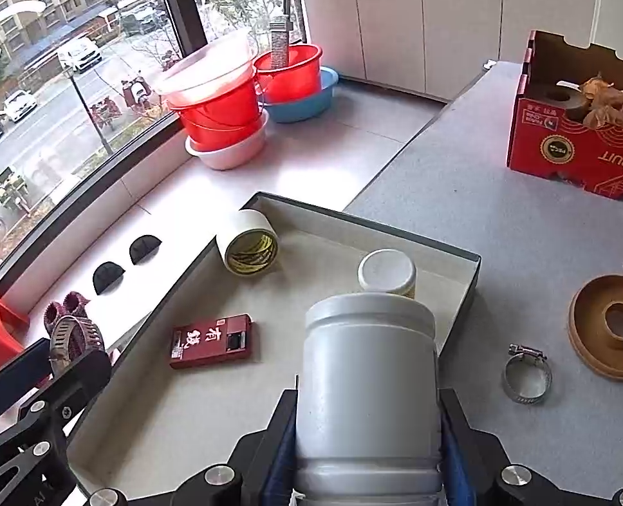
[request] which of the spot at pixel (448, 425) and the spot at pixel (615, 29) does the camera see from farther away
Reply in plain English.
[reply] The spot at pixel (615, 29) is more distant.
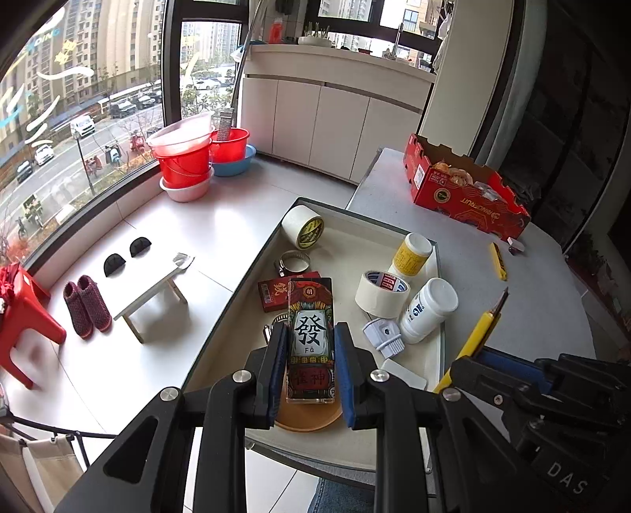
[request] which of the spot at pixel (391, 255) and the spot at pixel (239, 78) does the camera see from farther away
Reply in plain English.
[reply] The spot at pixel (239, 78) is more distant.
